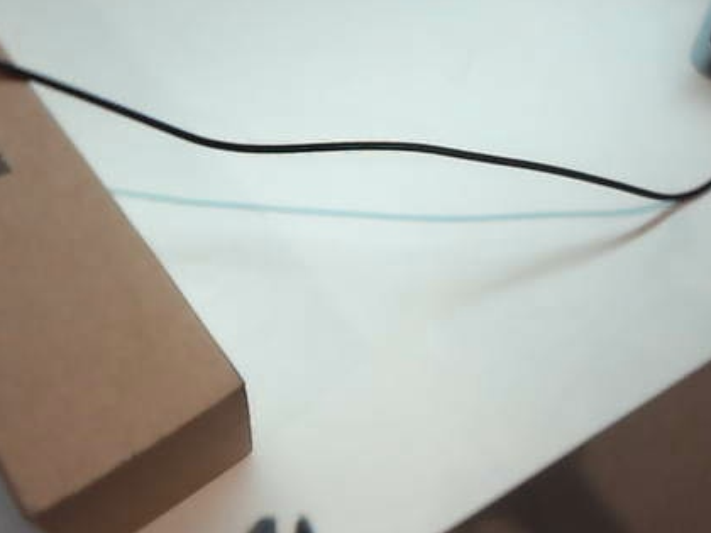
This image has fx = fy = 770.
1. Say whether the spot at pixel (525, 149) sits closer to the lens than the spot at pixel (180, 312) does. Format: JSON
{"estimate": false}
2. For the spot at pixel (141, 0) and the spot at pixel (231, 378), which is farther from the camera? Format: JSON
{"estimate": "spot at pixel (141, 0)"}
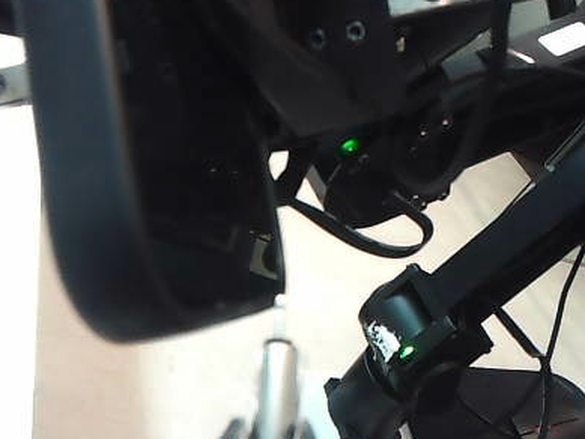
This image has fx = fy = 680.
3. Say whether the spot at pixel (348, 194) sits closer to the lens than the spot at pixel (161, 381) does. Format: JSON
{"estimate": true}
4. For the spot at pixel (366, 400) and the spot at pixel (373, 181), which is farther from the camera? Format: JSON
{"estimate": "spot at pixel (366, 400)"}
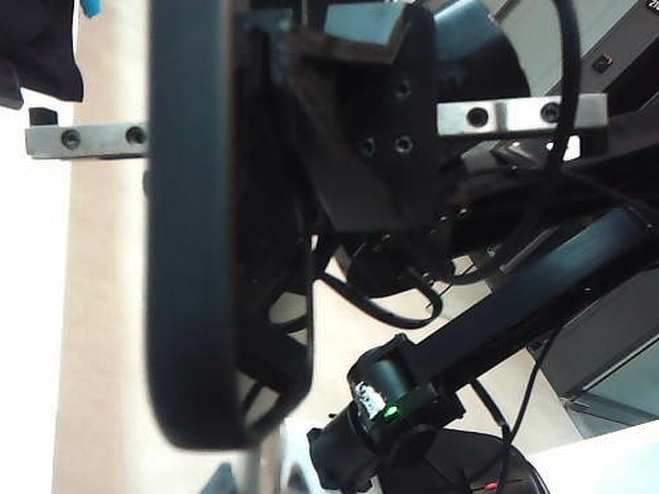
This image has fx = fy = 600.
5. Say whether the spot at pixel (570, 401) sits closer to the lens than the spot at pixel (59, 262) does. Format: JSON
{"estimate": false}
6. For the spot at pixel (407, 363) and the spot at pixel (481, 227), which is farther from the camera? Format: JSON
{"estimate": "spot at pixel (407, 363)"}
